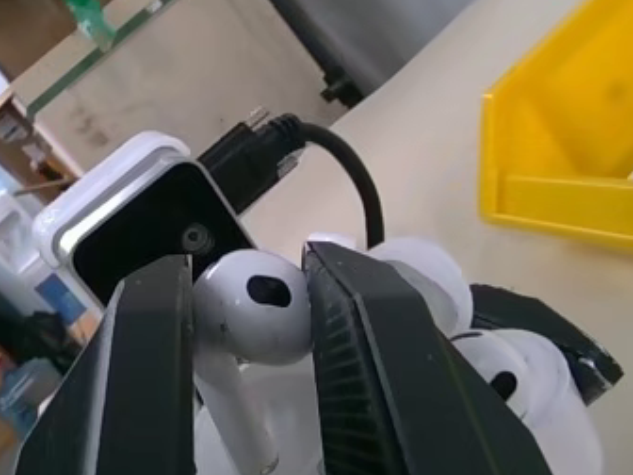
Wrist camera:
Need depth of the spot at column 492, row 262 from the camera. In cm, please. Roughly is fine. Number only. 40
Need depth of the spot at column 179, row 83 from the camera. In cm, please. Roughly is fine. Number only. 101
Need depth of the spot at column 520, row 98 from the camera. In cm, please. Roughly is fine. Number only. 38
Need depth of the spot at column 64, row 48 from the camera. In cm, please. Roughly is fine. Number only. 94
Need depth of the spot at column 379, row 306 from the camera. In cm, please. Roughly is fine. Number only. 8
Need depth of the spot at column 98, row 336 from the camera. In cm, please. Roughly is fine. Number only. 7
